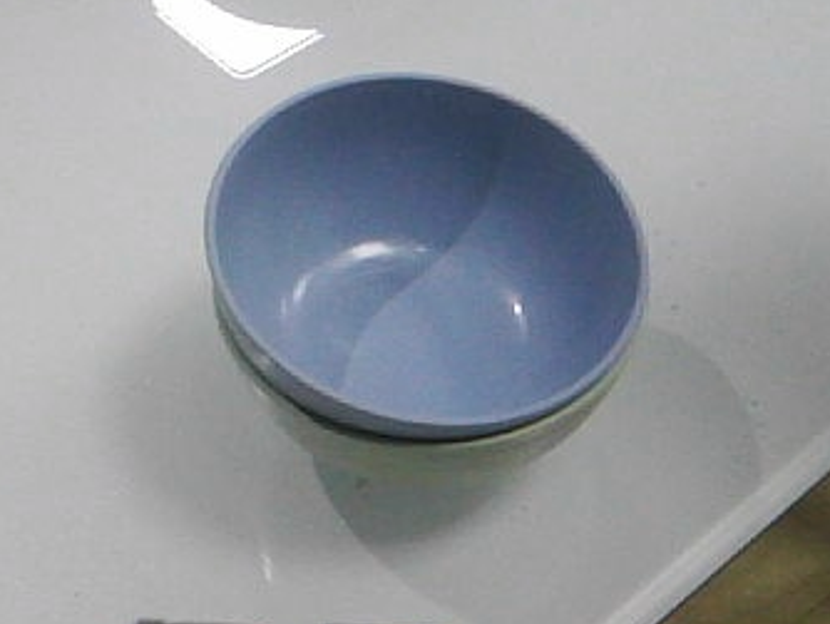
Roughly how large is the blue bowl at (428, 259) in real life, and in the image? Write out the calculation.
Physical size ≈ 13.0 cm
Edges: (209, 258), (644, 258)
Size in pixels = 644 − 209 = 435 px
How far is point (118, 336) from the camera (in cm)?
44.5
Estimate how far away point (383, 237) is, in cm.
42.6
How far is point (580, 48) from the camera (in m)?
0.521
